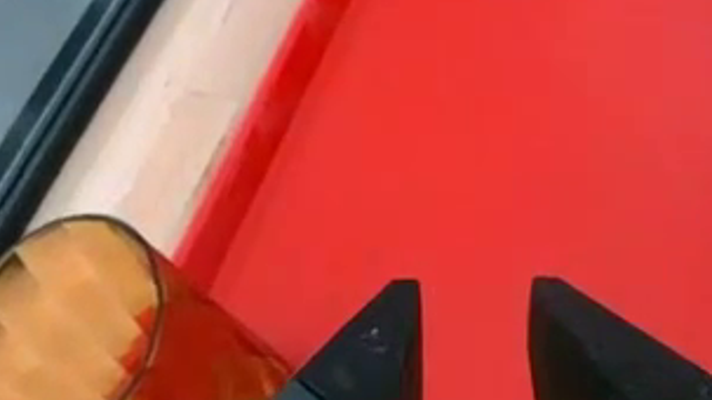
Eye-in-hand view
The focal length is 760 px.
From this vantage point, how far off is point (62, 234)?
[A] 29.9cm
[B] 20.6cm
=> [A]
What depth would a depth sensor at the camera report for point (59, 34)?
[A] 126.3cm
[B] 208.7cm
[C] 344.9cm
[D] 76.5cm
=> [B]
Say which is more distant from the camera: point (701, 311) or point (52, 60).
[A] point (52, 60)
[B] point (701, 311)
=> [A]
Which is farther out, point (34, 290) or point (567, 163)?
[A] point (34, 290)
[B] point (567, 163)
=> [B]
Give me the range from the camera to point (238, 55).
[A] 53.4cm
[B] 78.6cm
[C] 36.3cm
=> [A]
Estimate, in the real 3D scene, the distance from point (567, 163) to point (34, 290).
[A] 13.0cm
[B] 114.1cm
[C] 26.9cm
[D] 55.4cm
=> [C]
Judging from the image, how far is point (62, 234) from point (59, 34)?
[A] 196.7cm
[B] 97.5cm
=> [A]
